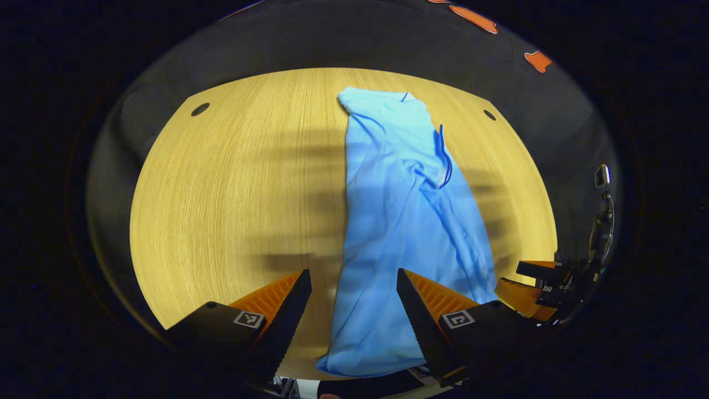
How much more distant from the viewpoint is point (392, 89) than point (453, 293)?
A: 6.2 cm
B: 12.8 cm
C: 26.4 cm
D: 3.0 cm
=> C: 26.4 cm
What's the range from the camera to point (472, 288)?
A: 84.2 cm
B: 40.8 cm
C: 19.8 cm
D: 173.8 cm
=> C: 19.8 cm
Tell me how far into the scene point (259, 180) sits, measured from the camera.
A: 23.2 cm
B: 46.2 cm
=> A: 23.2 cm
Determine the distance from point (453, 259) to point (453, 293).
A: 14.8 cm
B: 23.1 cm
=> A: 14.8 cm
